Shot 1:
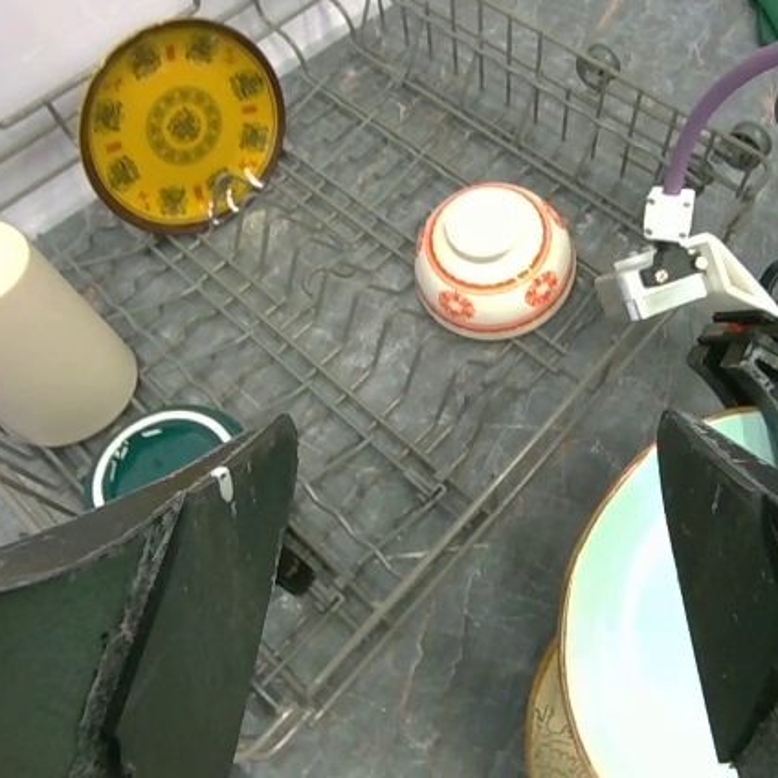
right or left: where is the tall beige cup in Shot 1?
left

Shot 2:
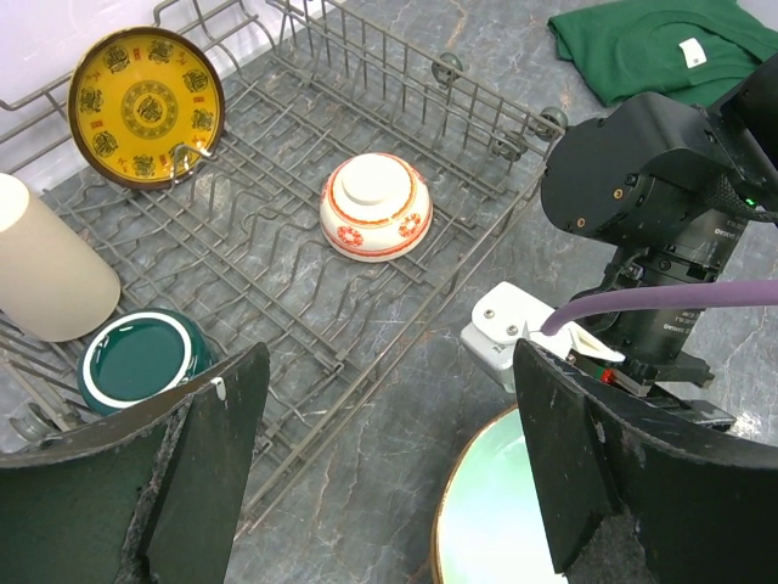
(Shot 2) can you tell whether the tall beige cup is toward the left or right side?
left

